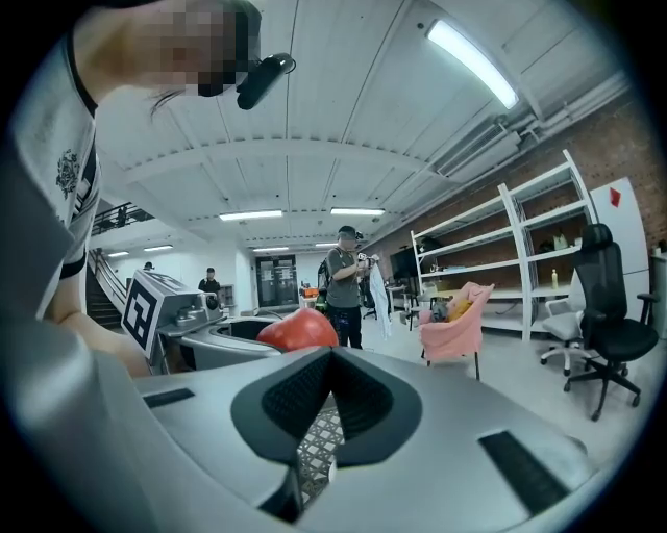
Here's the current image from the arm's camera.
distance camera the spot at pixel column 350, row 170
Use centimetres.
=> around 213.7cm
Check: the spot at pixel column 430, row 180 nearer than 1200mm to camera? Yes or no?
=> no
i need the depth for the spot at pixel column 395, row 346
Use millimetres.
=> around 1953mm
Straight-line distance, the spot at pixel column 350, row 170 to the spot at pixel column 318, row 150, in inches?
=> around 28.4in
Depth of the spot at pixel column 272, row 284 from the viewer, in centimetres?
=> around 454.3cm
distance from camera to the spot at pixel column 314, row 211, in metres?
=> around 3.320m
